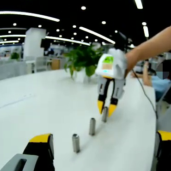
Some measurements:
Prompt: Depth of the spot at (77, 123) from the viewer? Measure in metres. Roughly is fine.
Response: 0.31

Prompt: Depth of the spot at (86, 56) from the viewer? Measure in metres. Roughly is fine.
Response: 0.70

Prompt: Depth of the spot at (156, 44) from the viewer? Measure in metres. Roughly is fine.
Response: 0.23

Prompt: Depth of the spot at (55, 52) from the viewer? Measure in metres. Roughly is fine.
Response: 5.79

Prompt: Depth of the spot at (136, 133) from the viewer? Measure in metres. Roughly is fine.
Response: 0.25

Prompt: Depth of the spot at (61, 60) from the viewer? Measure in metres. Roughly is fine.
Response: 4.15

